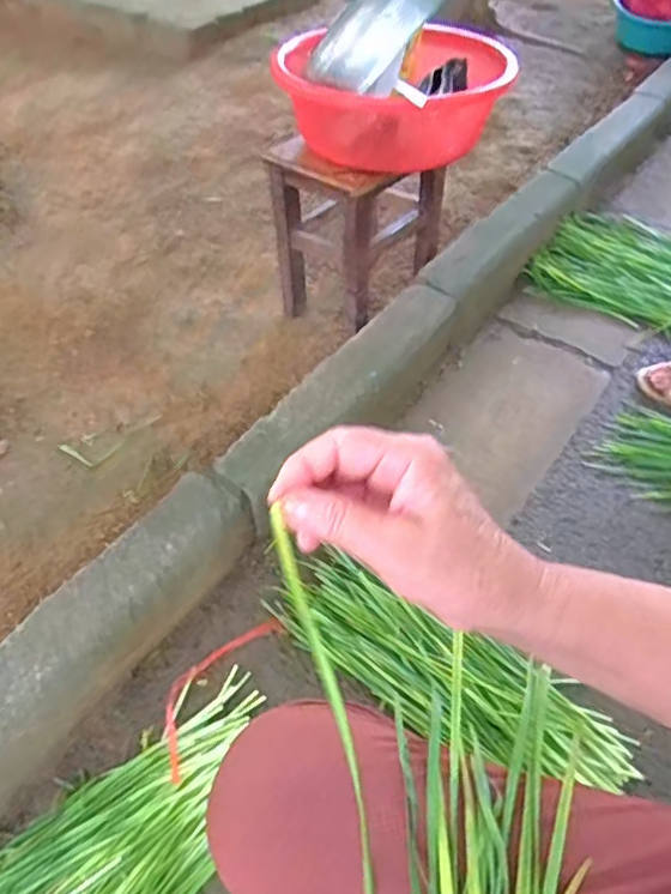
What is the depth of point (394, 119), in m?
0.995
